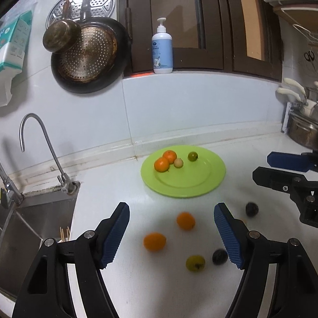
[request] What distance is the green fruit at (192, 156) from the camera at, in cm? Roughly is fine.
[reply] about 41cm
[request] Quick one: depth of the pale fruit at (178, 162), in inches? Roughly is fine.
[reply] about 16in
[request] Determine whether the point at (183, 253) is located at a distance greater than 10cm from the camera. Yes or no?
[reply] yes
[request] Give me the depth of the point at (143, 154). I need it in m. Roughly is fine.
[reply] about 0.49m
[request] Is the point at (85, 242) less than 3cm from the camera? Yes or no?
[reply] no
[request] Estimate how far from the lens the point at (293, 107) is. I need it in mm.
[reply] about 473mm
